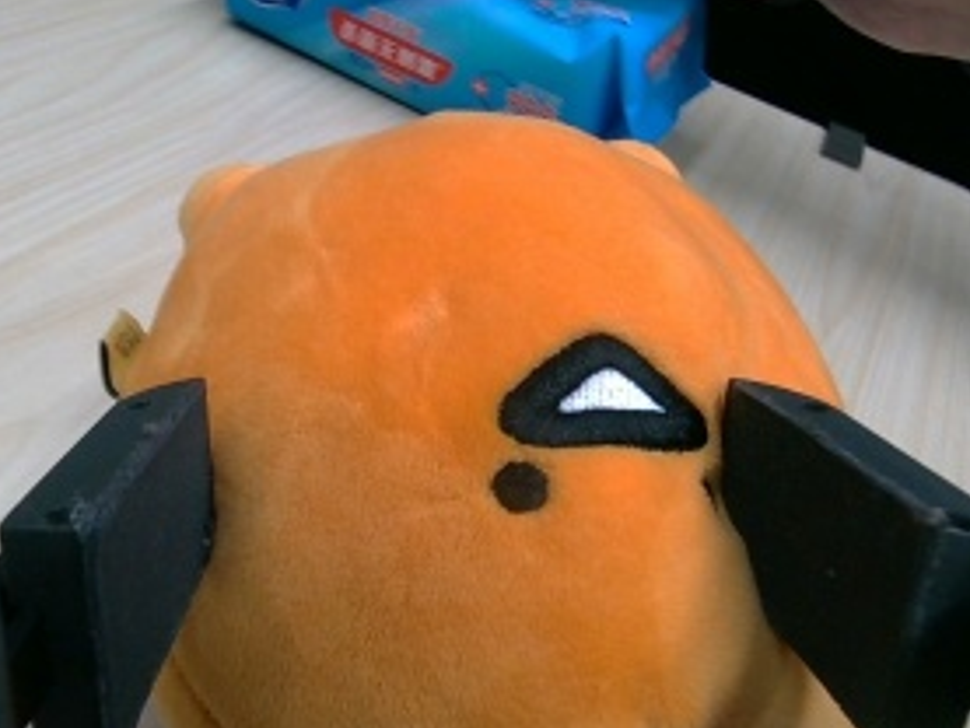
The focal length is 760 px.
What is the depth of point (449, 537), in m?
0.083
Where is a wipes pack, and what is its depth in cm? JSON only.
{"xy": [562, 40], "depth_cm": 28.4}
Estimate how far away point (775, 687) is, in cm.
8.6
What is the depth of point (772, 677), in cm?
8.6
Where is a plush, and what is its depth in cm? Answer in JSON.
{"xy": [463, 313], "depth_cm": 8.9}
